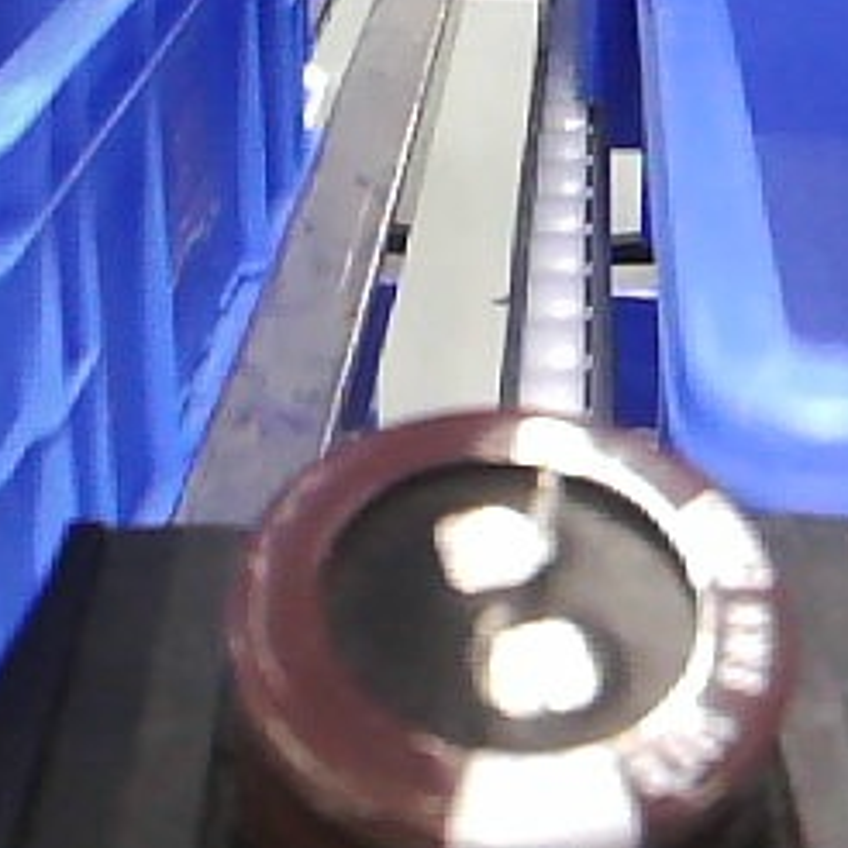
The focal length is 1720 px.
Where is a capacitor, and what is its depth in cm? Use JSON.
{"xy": [508, 636], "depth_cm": 8.6}
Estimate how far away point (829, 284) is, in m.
0.598
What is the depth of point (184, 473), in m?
0.486
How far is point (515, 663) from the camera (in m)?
0.084
